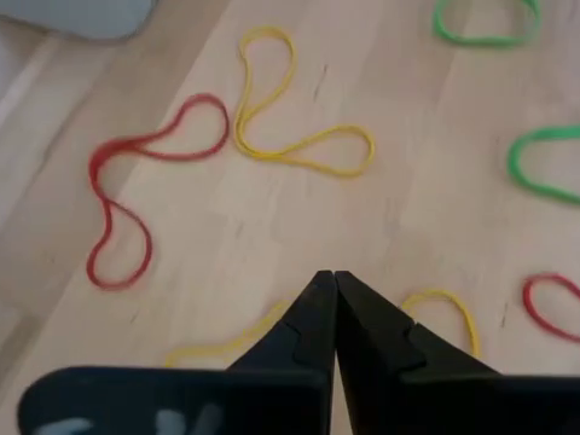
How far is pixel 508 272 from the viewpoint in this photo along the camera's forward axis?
0.187 meters

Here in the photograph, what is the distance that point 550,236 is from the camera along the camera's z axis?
0.193m

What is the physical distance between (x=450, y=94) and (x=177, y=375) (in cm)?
22.5

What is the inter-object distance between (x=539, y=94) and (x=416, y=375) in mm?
223

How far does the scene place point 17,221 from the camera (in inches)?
7.68

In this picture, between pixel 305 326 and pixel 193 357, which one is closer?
pixel 305 326

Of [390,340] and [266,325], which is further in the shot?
[266,325]

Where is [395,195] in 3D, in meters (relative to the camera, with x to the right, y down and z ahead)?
(0.054, -0.011, 0.200)

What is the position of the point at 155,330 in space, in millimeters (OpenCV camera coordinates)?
(-62, 52, 178)

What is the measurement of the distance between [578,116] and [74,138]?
27.5 cm

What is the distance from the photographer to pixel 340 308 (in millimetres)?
85

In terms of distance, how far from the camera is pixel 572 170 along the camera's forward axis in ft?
0.670

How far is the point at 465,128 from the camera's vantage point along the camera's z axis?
8.35 inches

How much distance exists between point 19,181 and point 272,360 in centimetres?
20.3

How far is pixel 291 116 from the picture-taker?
0.704 feet

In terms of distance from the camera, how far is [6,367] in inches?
6.79

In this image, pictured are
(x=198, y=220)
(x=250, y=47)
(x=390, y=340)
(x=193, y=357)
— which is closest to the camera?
(x=390, y=340)
